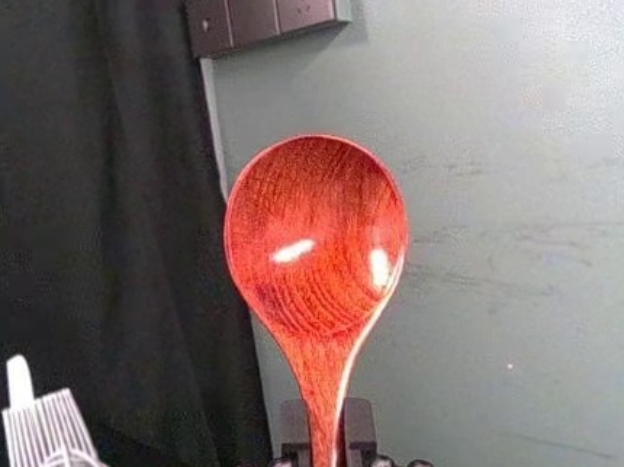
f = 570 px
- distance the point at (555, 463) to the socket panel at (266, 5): 66.8 cm
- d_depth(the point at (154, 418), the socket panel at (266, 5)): 18.6 cm
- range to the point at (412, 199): 72.5 cm
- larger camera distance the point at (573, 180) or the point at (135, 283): the point at (135, 283)
